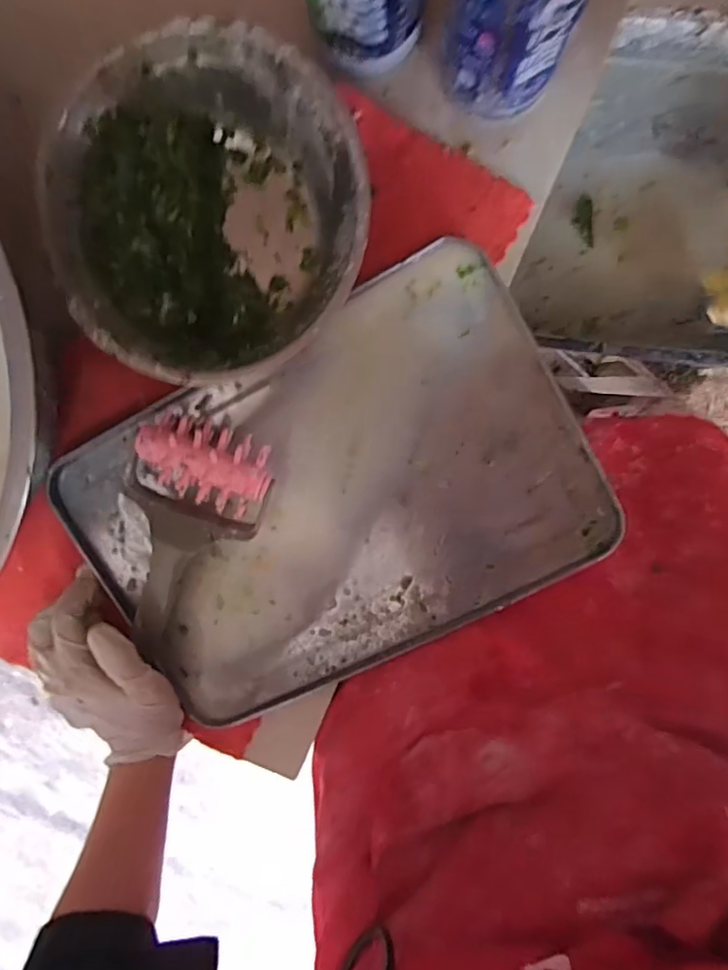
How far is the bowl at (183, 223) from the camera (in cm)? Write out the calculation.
Edges: (204, 18), (204, 385)
True size ≈ 22.8 cm
Size in pixels = 385 - 18 = 367 px
Focal length ≈ 570 px
Distance from the camera = focal length · true size / size in pixels = 570 · 22.8 / 367 = 35.4 cm
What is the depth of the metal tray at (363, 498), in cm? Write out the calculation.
Edges: (129, 624), (554, 379)
True size ≈ 33.6 cm
Size in pixels = √((554 - 129)² + (624 - 379)²) = 491 px
Distance from the camera = focal length · true size / size in pixels = 570 · 33.6 / 491 = 39.0 cm
